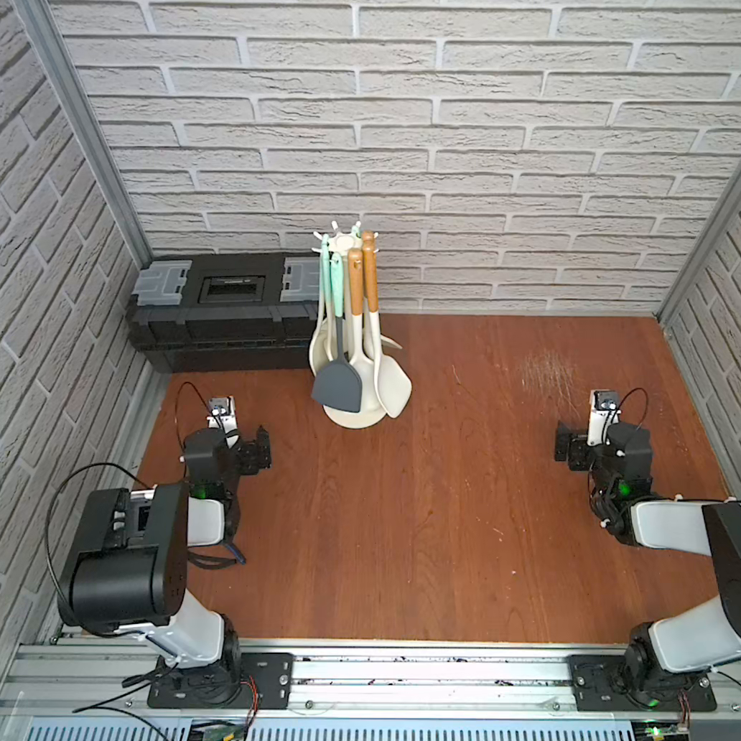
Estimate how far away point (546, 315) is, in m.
1.263
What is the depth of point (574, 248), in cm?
113.4
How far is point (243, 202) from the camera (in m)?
1.047
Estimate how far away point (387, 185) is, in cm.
102.1
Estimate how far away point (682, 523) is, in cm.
59.1
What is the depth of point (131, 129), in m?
0.933
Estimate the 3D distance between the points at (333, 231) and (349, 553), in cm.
52.9
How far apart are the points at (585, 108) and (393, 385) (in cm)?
59.0
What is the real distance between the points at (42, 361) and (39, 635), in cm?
43.7
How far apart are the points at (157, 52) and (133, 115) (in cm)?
12.9
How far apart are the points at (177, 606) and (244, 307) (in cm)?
61.8
